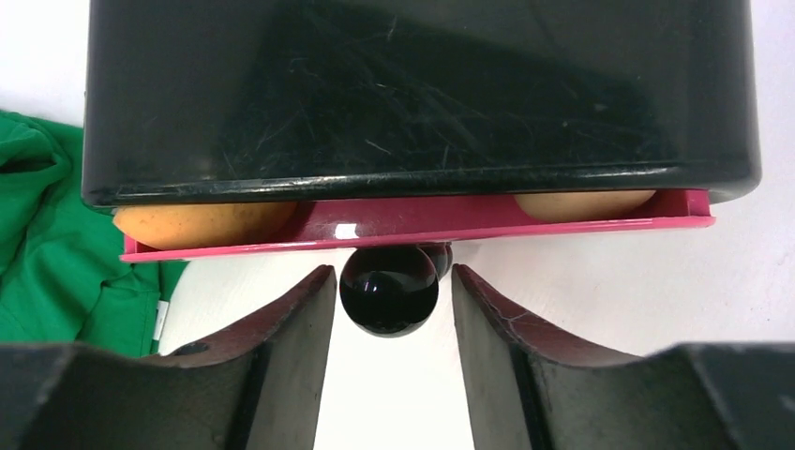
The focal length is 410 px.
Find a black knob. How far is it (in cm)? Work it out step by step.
Location: (387, 280)
Edge pixels: (340, 292), (438, 292)
Span in pixels = 438 - 340 = 98 px
Real span ≈ 2.9 cm
Distance from the camera = focal length × real span / span in pixels = 410 × 2.9 / 98 = 12.1 cm
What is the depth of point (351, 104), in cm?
9.7
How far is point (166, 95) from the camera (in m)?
0.108
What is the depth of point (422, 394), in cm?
26.9
